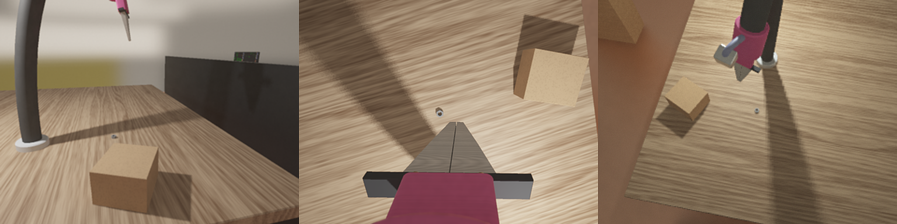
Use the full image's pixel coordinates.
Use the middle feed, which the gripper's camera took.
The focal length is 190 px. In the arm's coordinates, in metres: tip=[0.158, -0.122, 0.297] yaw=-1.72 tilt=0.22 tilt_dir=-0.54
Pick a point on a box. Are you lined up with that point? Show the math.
Box: at (550, 76)
Going straight down, the gripper lands at: (453, 85)
Offset right in the picture ≈ 0.202 m
Offset up in the picture ≈ 0.028 m
Picture right, in the arm's axes = (cos(yaw), sin(yaw)) = (cos(-1.72), sin(-1.72)) = (-0.149, -0.989)
Picture up, in the arm's axes = (-sin(yaw), cos(yaw)) = (0.989, -0.149)
Move = offset right × picture right + offset up × picture up = 0.202 × (-0.149, -0.989) + 0.028 × (0.989, -0.149) = (-0.002, -0.204) m
New position = tip + move = (0.158, -0.122) + (-0.002, -0.204) = (0.156, -0.326) m
Distance to move = √((-0.002)² + (-0.204)²) = 0.204 m
Lined up (within 0.02 m)? 0.204 ≥ 0.02, so no
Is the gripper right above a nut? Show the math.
Nut: at (439, 115)
Going straight down, the gripper lands at: (453, 85)
Offset right in the picture ≈ -0.035 m
Offset up in the picture ≈ -0.073 m
Picture right, in the arm's axes = (cos(yaw), sin(yaw)) = (cos(-1.72), sin(-1.72)) = (-0.149, -0.989)
Picture up, in the arm's axes = (-sin(yaw), cos(yaw)) = (0.989, -0.149)
Move = offset right × picture right + offset up × picture up = -0.035 × (-0.149, -0.989) + (-0.073) × (0.989, -0.149) = (-0.067, 0.045) m
New position = tip + move = (0.158, -0.122) + (-0.067, 0.045) = (0.091, -0.077) m
Distance to move = √((-0.067)² + 0.045²) = 0.081 m
Lined up (within 0.02 m)? 0.081 ≥ 0.02, so no
